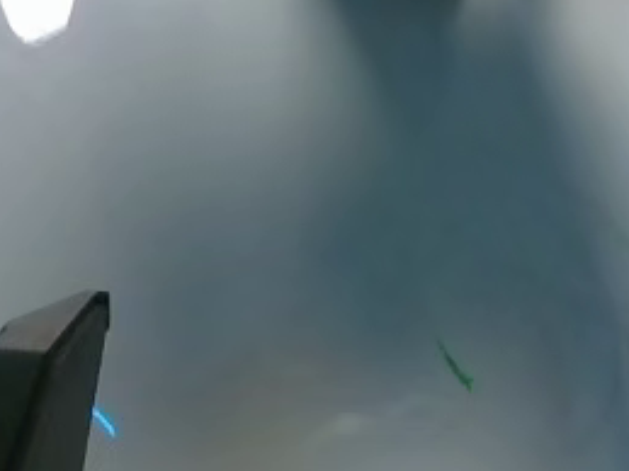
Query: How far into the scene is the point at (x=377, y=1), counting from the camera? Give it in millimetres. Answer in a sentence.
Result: The distance between the lens and the point at (x=377, y=1) is 238 millimetres.
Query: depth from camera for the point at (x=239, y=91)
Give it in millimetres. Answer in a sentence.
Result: The camera sees the point at (x=239, y=91) at a depth of 213 millimetres.
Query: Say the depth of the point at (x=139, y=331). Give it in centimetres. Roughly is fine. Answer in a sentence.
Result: Looking through the camera, the point at (x=139, y=331) is about 19 centimetres away.
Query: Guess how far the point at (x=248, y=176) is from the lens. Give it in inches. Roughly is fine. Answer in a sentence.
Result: The camera sees the point at (x=248, y=176) at a depth of 8 inches.
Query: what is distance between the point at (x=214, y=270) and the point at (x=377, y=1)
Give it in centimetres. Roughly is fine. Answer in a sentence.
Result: The vector from the point at (x=214, y=270) to the point at (x=377, y=1) has a length of 8 centimetres.
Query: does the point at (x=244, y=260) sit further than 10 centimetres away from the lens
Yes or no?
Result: Yes.
